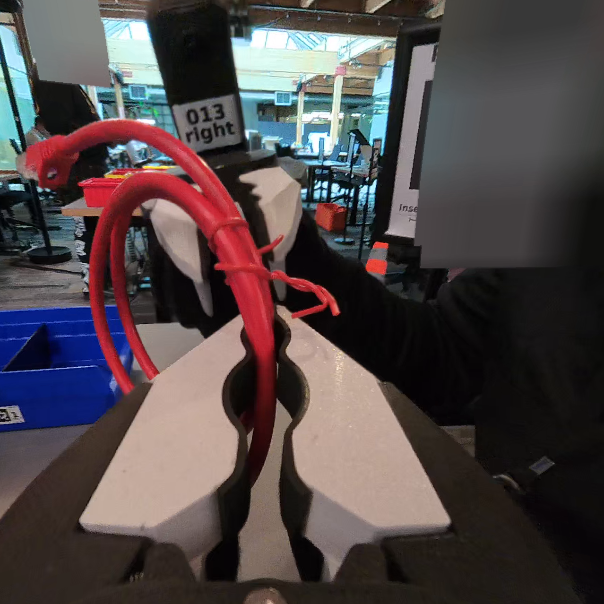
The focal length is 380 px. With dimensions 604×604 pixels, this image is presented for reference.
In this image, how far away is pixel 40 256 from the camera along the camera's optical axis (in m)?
3.35

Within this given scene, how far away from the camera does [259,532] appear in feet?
1.23

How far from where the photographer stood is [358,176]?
15.212ft

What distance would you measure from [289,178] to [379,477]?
0.15m

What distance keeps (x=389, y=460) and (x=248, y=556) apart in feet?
1.19

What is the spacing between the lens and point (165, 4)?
0.699ft

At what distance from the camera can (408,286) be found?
3.01 meters

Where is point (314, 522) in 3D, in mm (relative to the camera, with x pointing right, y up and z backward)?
(2, -41, -66)

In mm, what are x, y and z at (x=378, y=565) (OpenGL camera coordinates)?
(11, -40, -54)

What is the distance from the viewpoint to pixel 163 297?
0.795 ft

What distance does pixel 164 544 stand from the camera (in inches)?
2.12

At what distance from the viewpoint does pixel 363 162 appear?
16.080 ft

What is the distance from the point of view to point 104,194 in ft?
5.59

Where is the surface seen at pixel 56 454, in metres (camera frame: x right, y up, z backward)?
(-0.322, -0.199, -0.447)

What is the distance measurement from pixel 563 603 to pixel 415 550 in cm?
2.0

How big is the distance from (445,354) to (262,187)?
0.33 meters
